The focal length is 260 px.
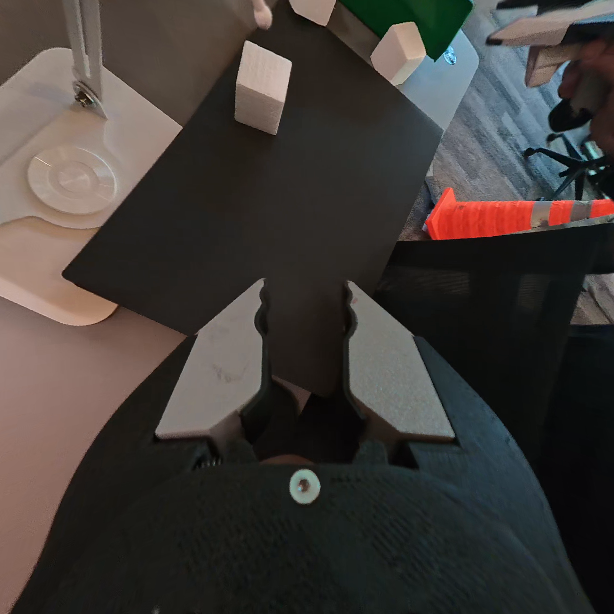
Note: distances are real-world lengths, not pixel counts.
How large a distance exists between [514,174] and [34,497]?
271.1cm

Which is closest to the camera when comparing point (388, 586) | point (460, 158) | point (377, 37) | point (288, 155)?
point (388, 586)

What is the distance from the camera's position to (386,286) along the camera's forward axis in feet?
1.171

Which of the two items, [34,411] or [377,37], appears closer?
[34,411]

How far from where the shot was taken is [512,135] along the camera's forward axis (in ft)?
6.347

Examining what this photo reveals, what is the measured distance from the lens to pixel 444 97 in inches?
18.07

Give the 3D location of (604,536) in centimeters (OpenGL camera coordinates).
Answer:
(18.7, -14.5, -16.2)

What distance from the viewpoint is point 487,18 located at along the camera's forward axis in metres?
1.883

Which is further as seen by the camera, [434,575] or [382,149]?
[382,149]

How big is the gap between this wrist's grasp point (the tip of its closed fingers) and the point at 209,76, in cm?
30.8

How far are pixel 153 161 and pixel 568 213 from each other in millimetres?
1525

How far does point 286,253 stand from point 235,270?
0.207ft

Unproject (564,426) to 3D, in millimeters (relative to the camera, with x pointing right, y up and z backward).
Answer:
(200, -93, -200)

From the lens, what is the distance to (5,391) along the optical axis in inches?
8.37

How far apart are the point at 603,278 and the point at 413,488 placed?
3603 mm

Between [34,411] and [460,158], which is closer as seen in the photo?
[34,411]

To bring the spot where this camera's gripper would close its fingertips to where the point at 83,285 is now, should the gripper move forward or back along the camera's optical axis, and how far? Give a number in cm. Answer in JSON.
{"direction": "forward", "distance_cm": 7.0}

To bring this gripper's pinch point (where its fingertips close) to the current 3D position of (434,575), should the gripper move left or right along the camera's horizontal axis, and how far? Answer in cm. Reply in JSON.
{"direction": "right", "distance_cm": 2.0}

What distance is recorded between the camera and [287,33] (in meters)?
0.330

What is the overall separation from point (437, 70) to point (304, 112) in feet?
1.031

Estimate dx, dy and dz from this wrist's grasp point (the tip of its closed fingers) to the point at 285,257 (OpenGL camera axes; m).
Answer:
(-0.026, 0.043, -0.152)

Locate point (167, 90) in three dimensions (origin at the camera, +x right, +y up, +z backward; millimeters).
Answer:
(-150, 232, -276)

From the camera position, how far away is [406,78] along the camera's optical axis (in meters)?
0.423

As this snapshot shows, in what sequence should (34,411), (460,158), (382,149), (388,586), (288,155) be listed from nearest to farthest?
(388,586) < (34,411) < (288,155) < (382,149) < (460,158)

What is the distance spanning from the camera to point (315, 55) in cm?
34.2

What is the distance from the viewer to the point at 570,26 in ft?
0.768

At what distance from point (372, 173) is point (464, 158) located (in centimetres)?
181.9
